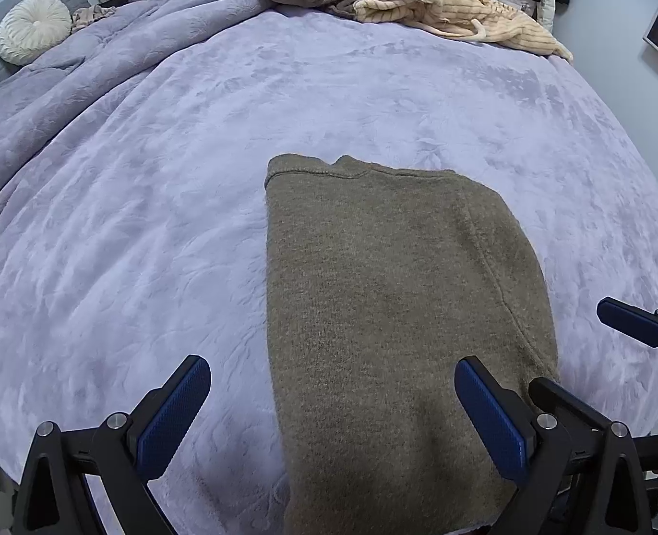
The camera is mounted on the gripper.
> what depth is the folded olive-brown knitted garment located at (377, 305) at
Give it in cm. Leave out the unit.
17.2
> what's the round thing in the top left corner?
Cream pleated round cushion
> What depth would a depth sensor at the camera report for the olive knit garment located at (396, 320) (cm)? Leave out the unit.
16.8
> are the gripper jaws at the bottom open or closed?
The jaws are open, with a wide gap between them.
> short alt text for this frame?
Gripper over folded garment on bed
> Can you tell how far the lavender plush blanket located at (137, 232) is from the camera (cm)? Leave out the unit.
23.6
